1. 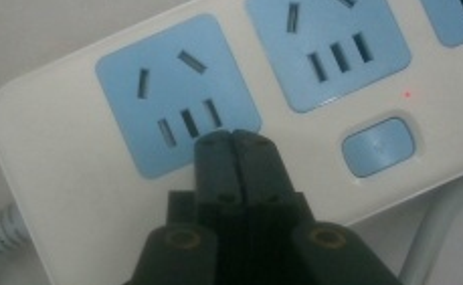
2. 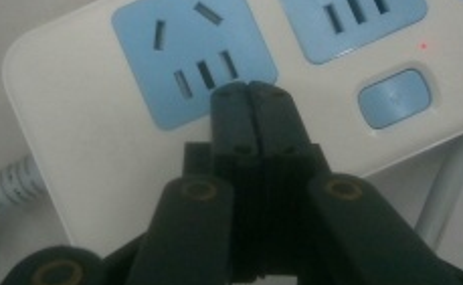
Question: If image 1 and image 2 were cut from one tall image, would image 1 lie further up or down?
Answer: up

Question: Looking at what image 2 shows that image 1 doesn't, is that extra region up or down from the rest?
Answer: down

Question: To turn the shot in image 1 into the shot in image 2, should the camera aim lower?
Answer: yes

